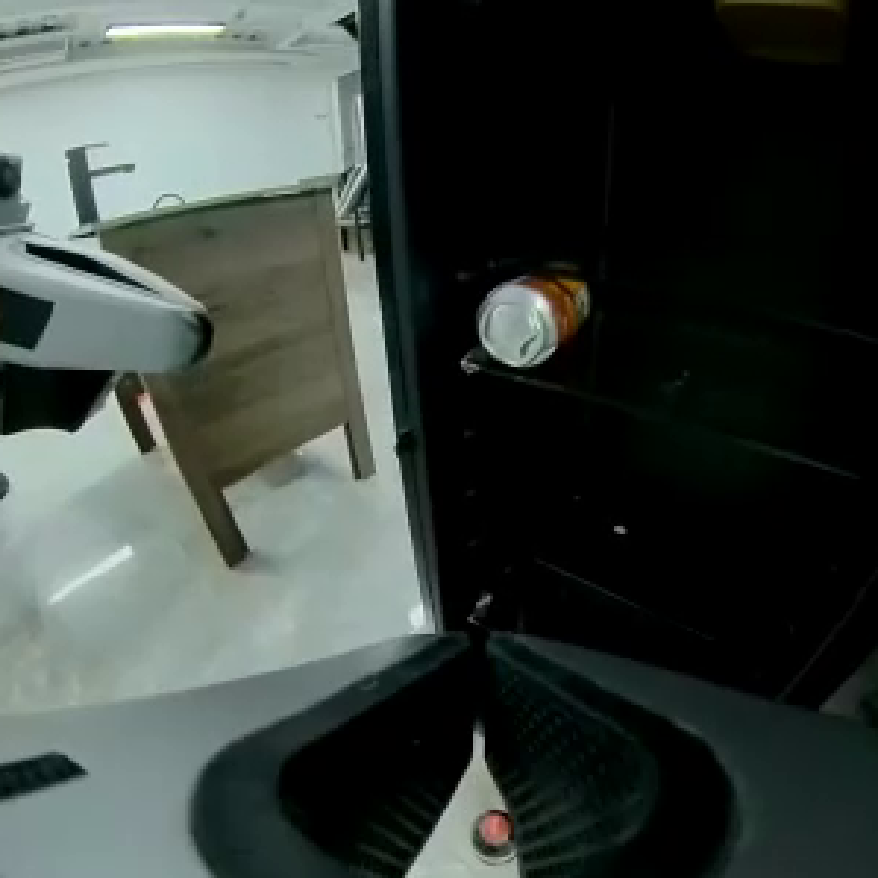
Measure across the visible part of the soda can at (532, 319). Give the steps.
Real span ≈ 6.4 cm
Edges: (532, 274), (532, 368)
Span in the image = 368 - 274 = 94 px
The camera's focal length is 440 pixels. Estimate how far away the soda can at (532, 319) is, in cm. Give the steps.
Depth = focal length × real span / span in the image = 440 × 6.4 / 94 = 30.0 cm
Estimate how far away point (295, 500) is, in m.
1.141
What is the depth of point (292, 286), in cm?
87.0
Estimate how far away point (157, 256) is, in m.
0.635
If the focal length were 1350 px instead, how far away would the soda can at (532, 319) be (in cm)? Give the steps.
Depth = focal length × real span / span in the image = 1350 × 6.4 / 94 = 91.9 cm
